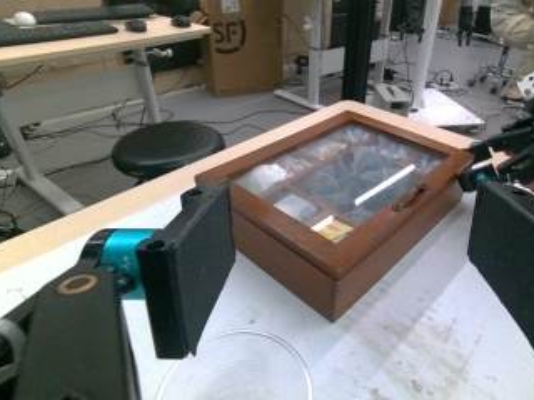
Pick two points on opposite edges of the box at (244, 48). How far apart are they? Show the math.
Actual size ≈ 54.9 cm
Endpoints: (202, 48), (281, 48)
Apparent size = 281 - 202 = 79 px
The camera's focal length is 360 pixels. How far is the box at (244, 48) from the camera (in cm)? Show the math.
Distance from the camera = focal length × actual size / apparent size = 360 × 54.9 / 79 = 250.2 cm
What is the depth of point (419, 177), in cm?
40.6
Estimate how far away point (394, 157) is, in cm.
44.6
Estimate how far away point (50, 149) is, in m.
1.847
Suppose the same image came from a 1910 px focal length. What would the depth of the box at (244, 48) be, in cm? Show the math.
Distance from the camera = focal length × actual size / apparent size = 1910 × 54.9 / 79 = 1327.3 cm
